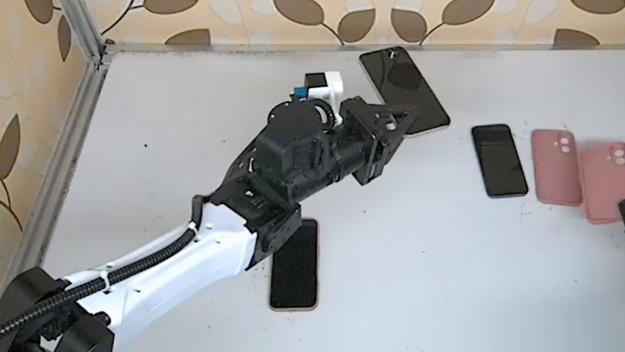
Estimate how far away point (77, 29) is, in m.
1.200
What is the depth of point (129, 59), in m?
1.224
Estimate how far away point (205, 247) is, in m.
0.550
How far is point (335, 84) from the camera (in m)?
0.766
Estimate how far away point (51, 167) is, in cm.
111.2
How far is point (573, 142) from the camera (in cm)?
107.2
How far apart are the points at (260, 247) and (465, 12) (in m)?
0.740
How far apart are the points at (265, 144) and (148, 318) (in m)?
0.189
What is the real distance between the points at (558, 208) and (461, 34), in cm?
41.2
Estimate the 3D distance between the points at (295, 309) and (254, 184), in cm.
31.8
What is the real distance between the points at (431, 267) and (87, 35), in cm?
81.1
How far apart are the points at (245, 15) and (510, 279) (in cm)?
69.0
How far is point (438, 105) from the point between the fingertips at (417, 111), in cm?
3.3
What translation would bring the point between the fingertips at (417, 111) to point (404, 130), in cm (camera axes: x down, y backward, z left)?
2.2, 3.7, 1.9
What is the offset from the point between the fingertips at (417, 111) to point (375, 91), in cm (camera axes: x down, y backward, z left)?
-2.5, -1.6, 5.1
